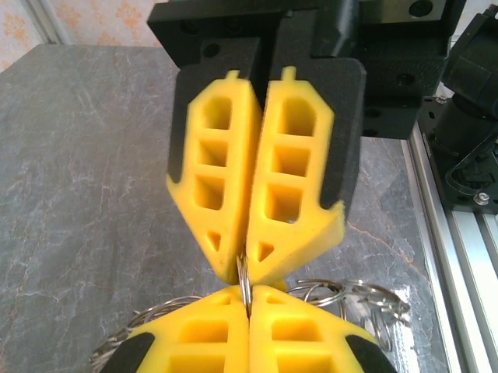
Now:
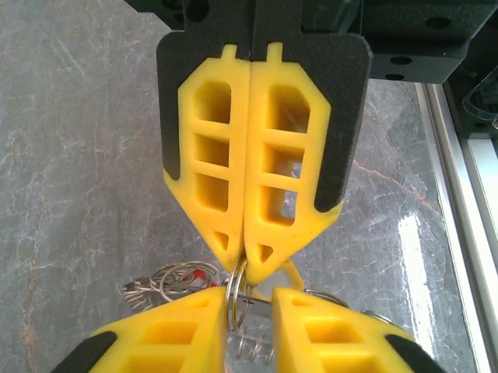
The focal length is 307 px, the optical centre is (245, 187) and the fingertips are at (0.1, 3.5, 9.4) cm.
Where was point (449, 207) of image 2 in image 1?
[436, 273]
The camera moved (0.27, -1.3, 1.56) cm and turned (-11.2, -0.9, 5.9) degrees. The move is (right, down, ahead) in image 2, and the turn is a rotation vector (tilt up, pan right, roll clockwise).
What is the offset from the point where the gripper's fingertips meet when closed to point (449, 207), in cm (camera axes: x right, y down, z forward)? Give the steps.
Same point in image 1: (436, 273)
Lens distortion: small, but the shift is too small to rely on once the turn is undone
Depth by eye ≈ 27.9 cm
Right of the camera ≈ 18.8 cm
Down from the camera ≈ 1.8 cm
From the fingertips = (right, down, depth) - fingertips = (18.8, 1.8, 27.9) - (0.1, 3.5, 9.4) = (18.7, -1.7, 18.5) cm
If I closed now, would that point be between the fingertips? no
